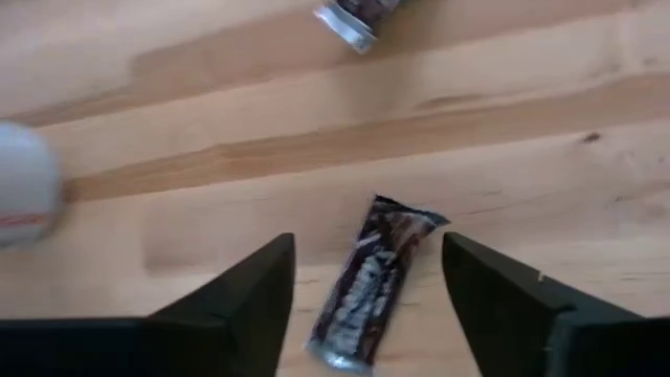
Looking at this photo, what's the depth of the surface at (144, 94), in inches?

about 6.8 in

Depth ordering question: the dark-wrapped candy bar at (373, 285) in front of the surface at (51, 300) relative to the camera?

yes

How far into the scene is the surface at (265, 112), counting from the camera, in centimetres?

about 16.0 cm

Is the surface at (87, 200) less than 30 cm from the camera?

yes

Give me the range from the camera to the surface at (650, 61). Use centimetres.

about 13.0 cm

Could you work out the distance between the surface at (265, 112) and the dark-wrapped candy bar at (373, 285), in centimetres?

about 9.3 cm

